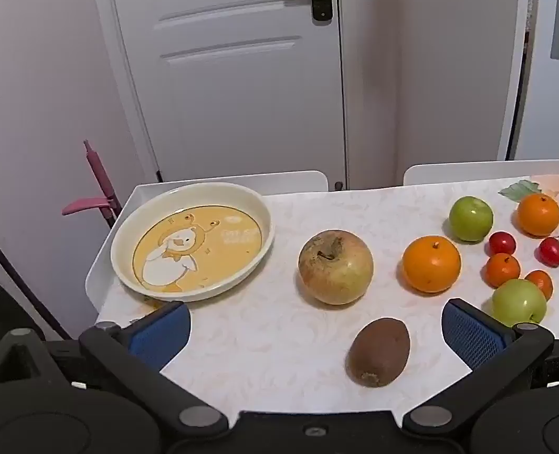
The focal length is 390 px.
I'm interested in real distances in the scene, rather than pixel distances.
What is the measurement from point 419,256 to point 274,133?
1137mm

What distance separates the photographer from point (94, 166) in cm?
62.4

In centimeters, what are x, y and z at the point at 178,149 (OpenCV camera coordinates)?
(-40.2, -29.9, 148.8)

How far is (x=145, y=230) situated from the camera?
498 millimetres

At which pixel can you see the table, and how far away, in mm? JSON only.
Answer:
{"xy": [267, 340], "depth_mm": 364}

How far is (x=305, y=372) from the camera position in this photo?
0.33 meters

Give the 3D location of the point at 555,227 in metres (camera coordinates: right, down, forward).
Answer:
(0.338, 0.003, 0.396)

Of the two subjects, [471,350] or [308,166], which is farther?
[308,166]

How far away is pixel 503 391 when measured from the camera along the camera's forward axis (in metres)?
0.06

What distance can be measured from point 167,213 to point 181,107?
3.196 ft

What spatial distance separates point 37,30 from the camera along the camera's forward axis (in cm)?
82.4

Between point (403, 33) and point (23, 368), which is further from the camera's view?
point (403, 33)

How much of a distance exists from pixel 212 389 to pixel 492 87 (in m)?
0.59

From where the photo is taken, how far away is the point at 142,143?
1.46 meters

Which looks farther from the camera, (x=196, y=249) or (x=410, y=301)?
(x=196, y=249)

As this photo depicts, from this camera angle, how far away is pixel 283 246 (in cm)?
46.4

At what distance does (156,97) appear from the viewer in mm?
1348

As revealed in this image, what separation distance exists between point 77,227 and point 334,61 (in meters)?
0.98
